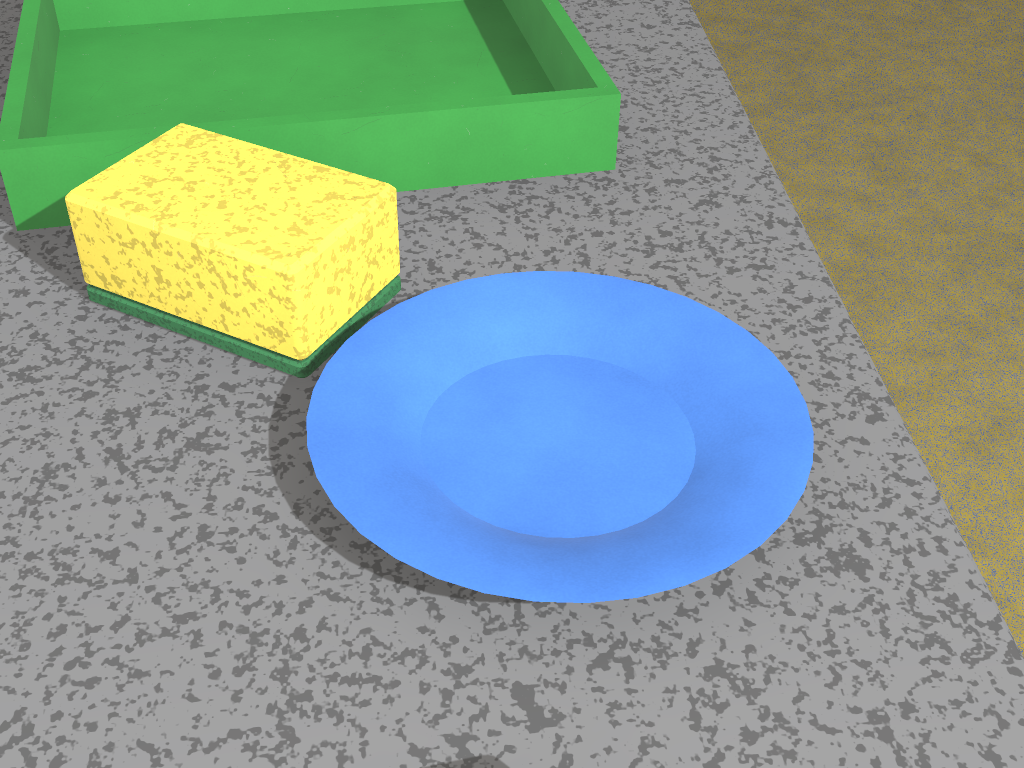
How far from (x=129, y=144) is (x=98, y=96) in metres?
0.103

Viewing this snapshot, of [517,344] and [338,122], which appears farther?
[338,122]

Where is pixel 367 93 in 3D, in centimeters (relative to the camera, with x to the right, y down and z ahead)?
(-6.1, -12.3, 52.1)

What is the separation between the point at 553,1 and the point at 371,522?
301 mm

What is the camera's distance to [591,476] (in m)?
0.338

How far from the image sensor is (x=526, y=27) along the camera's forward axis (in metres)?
0.562

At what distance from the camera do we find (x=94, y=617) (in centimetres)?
30.2

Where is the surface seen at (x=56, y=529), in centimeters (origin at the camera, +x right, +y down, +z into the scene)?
(-12.0, 3.8, 32.5)

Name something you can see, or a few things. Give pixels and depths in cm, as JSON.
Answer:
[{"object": "plate", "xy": [560, 436], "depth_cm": 35.1}]

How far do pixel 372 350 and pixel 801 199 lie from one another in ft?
6.068

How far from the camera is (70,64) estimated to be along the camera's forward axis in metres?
0.538

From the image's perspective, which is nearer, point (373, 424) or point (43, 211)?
point (373, 424)

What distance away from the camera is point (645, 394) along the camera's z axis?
1.200 ft

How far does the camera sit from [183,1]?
57.1 cm

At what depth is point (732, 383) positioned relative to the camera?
0.359 meters

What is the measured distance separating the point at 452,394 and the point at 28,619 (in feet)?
0.430

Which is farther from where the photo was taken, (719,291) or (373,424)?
(719,291)

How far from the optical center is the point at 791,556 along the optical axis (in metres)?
0.321
